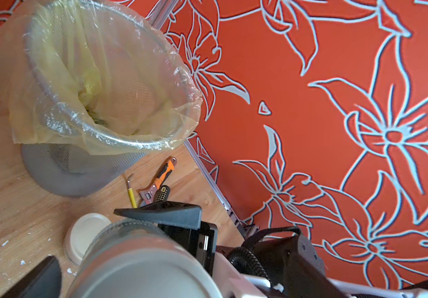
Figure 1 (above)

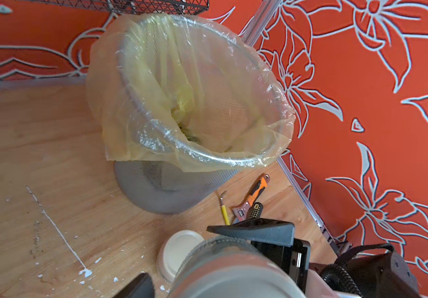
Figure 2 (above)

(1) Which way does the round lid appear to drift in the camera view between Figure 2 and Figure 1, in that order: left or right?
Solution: Left
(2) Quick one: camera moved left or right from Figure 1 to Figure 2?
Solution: Left
